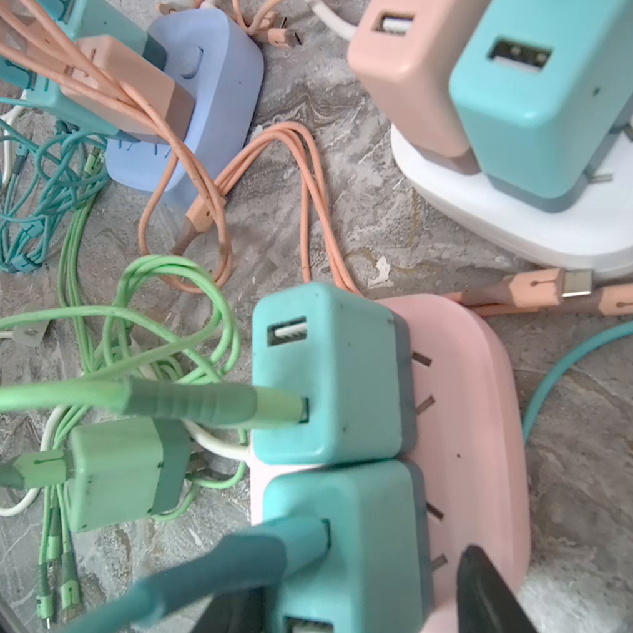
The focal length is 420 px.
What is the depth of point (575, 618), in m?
0.128
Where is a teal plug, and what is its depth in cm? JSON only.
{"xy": [332, 351], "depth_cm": 9.4}
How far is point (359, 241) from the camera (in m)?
0.189
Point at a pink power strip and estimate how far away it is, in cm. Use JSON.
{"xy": [469, 453], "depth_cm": 11.7}
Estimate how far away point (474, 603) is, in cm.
8.1
